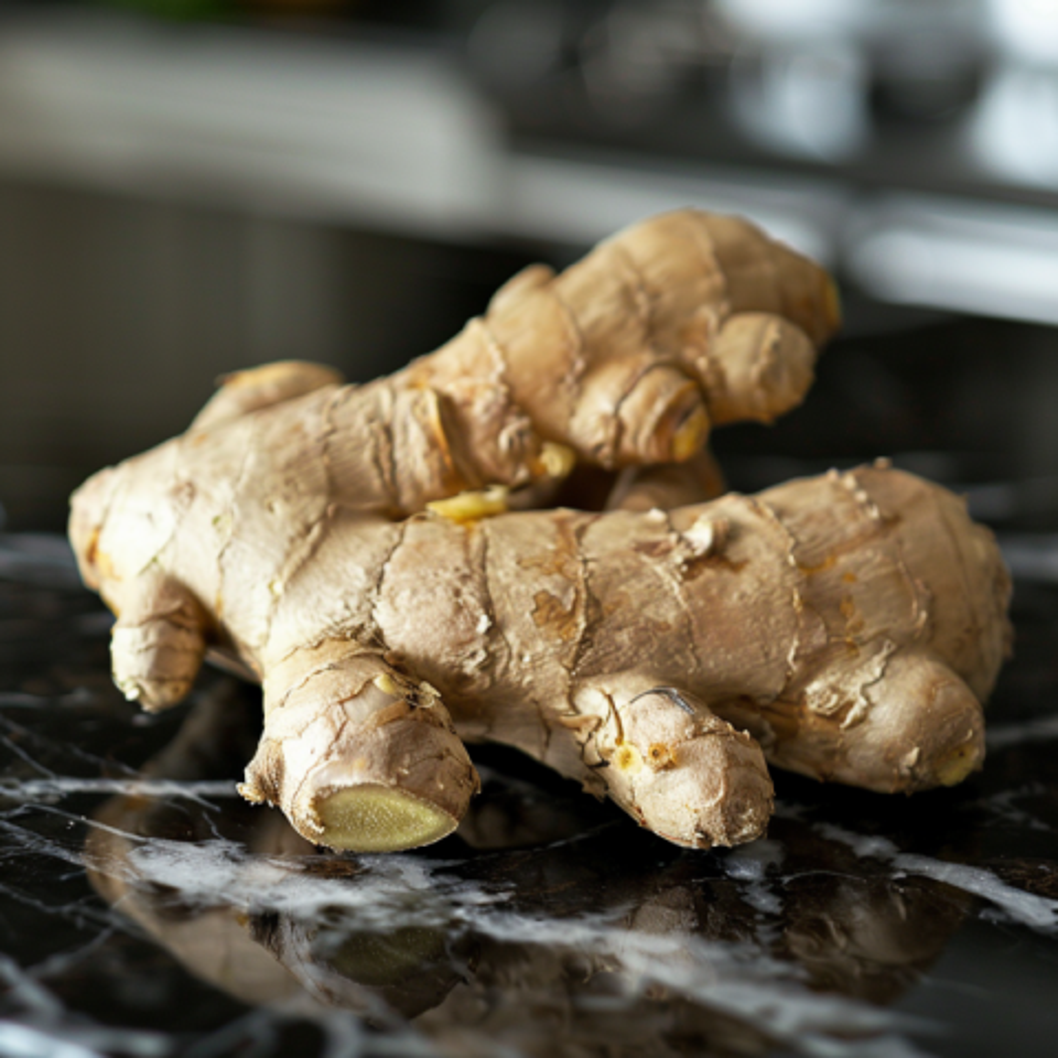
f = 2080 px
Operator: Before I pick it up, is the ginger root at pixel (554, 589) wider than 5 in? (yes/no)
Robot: No.
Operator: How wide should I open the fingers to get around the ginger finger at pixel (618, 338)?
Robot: 1.3 in.
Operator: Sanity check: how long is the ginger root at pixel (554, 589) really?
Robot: 5.1 in.
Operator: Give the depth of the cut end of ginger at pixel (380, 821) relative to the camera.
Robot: 10.4 in.
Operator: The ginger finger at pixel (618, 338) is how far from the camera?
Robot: 12.1 in.
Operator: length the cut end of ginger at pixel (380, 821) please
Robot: 0.7 in.
